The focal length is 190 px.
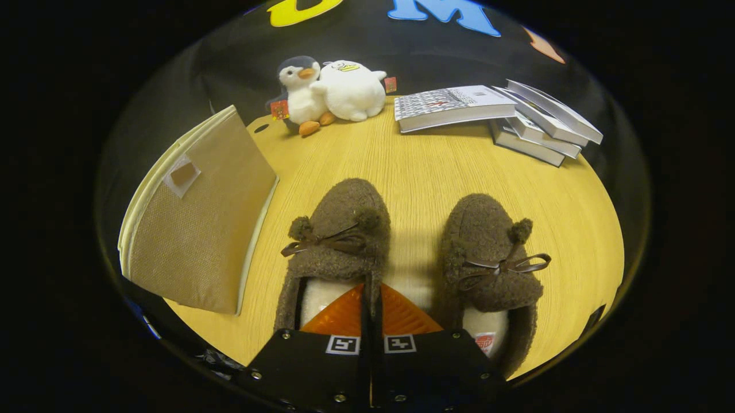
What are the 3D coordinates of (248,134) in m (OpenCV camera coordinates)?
(-0.179, -0.132, 0.206)

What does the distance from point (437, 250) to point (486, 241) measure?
83 mm

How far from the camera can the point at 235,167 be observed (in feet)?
0.633

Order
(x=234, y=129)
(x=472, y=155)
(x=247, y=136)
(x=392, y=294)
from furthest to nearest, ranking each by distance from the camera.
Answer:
(x=472, y=155)
(x=247, y=136)
(x=234, y=129)
(x=392, y=294)

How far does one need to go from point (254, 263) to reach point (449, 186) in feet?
1.007

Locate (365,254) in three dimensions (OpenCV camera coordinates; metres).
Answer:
(-0.005, 0.035, 0.137)

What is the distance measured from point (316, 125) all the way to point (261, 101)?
1.554 feet

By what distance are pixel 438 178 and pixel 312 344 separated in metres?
0.266

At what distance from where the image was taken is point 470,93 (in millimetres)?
288

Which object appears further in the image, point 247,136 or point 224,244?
point 247,136

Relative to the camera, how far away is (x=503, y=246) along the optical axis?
0.384ft

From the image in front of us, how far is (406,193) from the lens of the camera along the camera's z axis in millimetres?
255

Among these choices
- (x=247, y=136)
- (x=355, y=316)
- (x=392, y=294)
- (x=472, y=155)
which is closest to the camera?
(x=355, y=316)

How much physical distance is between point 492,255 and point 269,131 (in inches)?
24.82

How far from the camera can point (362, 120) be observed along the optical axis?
0.385m

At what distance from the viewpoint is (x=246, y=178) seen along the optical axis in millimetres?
218

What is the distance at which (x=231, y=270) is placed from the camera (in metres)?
0.181

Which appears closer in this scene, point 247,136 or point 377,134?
point 247,136

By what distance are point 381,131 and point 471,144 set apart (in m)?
0.179

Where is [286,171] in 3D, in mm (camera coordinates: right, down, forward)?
(-167, -95, 331)

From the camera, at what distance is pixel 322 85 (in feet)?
1.005

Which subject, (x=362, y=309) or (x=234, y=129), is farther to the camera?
(x=234, y=129)

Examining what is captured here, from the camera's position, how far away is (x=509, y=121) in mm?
267
